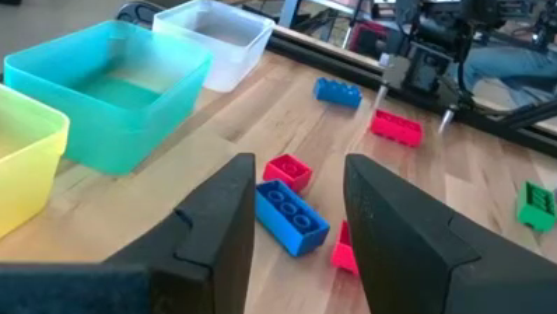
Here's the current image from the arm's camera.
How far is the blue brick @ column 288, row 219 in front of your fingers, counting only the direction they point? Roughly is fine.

about 8 in

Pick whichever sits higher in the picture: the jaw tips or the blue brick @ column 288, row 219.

the jaw tips

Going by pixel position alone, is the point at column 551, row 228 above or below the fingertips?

below

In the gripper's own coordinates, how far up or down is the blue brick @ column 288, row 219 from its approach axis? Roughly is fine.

down by 6 in

